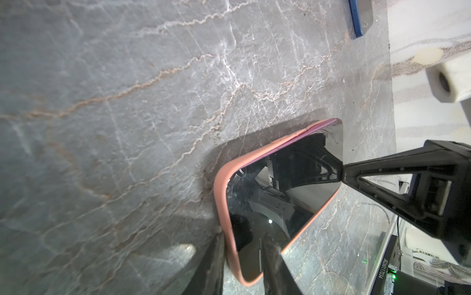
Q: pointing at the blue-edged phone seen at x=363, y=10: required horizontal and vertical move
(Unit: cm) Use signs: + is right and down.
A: 18.0, -14.4
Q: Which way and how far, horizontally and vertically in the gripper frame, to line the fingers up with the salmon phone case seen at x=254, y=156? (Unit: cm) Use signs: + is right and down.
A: 1.0, -3.6
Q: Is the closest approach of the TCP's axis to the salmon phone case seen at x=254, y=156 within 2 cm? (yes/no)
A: No
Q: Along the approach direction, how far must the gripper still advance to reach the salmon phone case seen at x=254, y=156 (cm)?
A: 2.8
